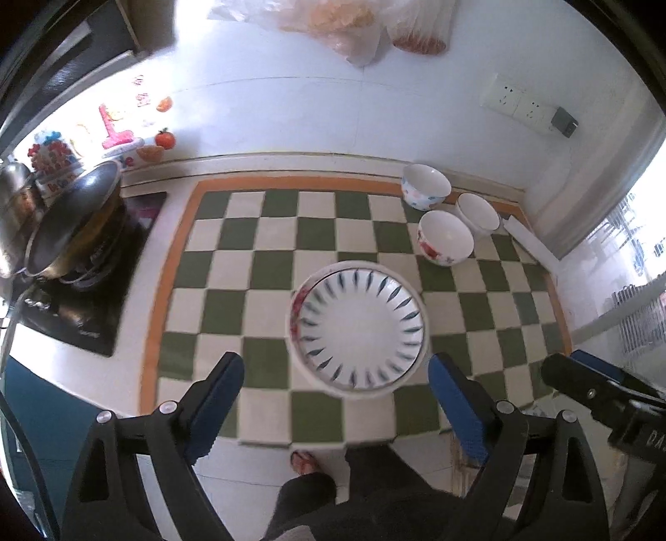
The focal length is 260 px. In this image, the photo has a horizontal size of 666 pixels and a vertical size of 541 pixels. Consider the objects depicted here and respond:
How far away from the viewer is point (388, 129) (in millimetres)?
478

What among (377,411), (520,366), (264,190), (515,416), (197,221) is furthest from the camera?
(264,190)

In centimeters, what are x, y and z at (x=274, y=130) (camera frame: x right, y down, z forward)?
(-13.5, -33.0, 47.2)

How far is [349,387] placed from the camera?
313mm

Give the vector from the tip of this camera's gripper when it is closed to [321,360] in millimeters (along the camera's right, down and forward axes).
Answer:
(-20, 72, 207)

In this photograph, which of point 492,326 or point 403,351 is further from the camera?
point 492,326

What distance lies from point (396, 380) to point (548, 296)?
483mm

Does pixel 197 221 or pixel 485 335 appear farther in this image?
pixel 197 221

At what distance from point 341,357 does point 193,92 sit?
57.7 cm

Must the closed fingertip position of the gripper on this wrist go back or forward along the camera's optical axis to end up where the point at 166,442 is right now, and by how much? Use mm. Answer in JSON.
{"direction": "back", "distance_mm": 78}

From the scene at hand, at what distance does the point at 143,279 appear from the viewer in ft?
1.285

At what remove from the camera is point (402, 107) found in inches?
16.73

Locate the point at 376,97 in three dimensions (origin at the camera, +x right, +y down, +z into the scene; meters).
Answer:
(0.079, -0.369, 0.409)

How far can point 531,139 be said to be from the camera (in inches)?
17.07

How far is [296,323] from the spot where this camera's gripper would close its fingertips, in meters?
0.220

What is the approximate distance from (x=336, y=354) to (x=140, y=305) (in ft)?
1.200

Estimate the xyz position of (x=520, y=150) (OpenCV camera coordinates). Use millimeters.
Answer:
(483, -348, 473)

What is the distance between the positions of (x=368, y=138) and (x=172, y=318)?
1.754 ft

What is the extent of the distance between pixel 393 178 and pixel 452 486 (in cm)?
136.9

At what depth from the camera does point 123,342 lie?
0.329 metres

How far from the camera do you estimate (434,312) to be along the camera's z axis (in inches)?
16.67

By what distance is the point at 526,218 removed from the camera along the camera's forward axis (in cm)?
60.0

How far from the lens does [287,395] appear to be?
33.6 cm

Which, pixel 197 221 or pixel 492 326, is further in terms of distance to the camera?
pixel 197 221

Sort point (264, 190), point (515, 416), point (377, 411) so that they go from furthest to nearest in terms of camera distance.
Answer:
point (264, 190) > point (377, 411) > point (515, 416)

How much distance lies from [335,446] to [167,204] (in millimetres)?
599

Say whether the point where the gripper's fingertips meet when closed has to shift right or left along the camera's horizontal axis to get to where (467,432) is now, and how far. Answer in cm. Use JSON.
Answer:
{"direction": "right", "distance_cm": 4.5}
